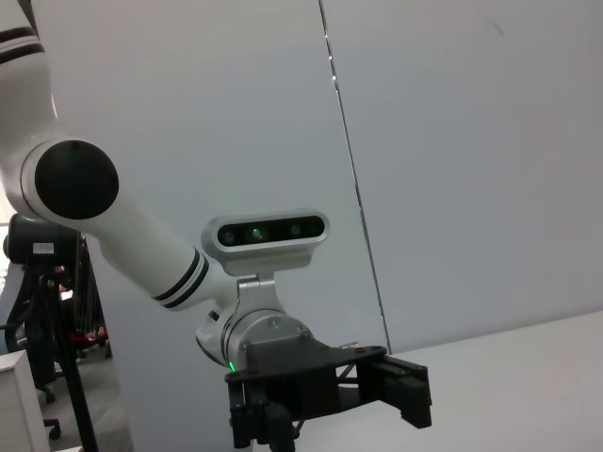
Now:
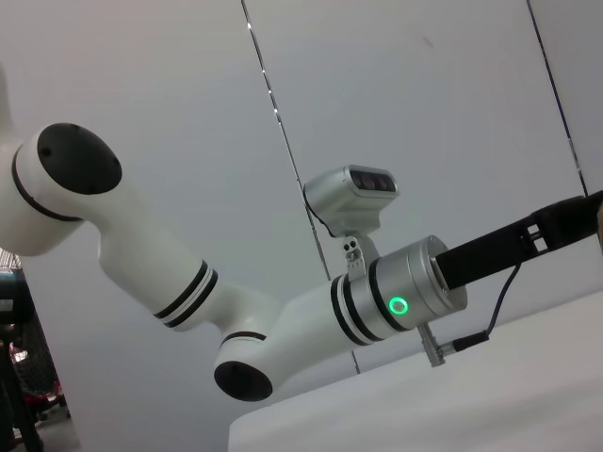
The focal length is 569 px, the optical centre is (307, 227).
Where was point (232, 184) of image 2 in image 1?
[284, 155]
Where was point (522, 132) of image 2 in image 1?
[585, 129]
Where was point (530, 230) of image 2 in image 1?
moved
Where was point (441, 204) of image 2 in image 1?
[492, 195]
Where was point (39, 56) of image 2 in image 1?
[111, 12]
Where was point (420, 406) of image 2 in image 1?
[448, 393]
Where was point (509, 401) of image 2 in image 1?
[538, 400]
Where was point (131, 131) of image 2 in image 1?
[192, 94]
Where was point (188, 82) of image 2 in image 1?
[252, 50]
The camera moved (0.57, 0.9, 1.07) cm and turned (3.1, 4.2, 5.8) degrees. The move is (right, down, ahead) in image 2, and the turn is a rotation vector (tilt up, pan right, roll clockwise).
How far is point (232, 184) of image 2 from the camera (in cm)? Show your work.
Match in image 1: (284, 155)
Lens distortion: small
Without the rotation = (284, 155) rotated by (-3.1, -4.2, -5.8) degrees = (237, 191)
Disparity in y = 191 − 184 = 7 px, too small to triangulate
Depth ≈ 81.2 cm
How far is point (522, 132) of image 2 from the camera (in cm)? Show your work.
Match in image 1: (585, 129)
Lens distortion: small
Without the rotation = (585, 129) rotated by (-3.1, -4.2, -5.8) degrees = (524, 139)
Disparity in y = 139 − 132 = 7 px, too small to triangulate
Depth ≈ 85.0 cm
